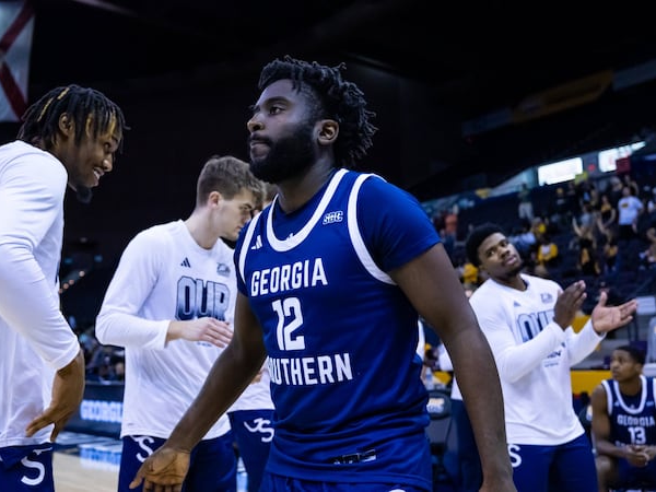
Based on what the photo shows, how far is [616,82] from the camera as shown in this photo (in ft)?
75.3

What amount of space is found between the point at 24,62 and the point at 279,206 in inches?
660

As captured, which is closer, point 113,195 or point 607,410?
point 607,410

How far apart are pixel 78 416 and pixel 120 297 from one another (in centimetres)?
821

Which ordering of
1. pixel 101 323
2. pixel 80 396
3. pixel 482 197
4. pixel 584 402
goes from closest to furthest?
pixel 80 396 → pixel 101 323 → pixel 584 402 → pixel 482 197

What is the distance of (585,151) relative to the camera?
21.0 metres

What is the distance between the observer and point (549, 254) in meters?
15.1

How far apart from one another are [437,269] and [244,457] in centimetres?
263

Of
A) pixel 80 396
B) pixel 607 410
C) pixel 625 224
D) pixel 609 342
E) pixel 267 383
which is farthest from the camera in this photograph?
pixel 625 224

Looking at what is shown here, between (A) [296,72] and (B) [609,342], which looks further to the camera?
(B) [609,342]

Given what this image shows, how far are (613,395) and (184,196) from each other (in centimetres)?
1830

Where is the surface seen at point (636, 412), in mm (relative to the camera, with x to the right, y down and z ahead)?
(2309, 1248, 5748)

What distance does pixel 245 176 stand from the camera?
3.62 metres

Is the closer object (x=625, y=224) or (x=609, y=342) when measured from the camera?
(x=609, y=342)

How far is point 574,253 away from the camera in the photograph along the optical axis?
1553 cm

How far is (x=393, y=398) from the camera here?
1801 mm

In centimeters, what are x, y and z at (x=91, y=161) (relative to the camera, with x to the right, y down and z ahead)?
(-73, -26, 231)

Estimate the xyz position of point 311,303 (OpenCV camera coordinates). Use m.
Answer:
(-0.04, 0.14, 1.84)

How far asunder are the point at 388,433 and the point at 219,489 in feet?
5.39

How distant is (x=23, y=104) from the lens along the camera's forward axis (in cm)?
1749

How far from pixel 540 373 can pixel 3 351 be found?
2815mm

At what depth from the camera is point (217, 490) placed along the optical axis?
10.4 feet

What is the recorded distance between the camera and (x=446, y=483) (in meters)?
6.37
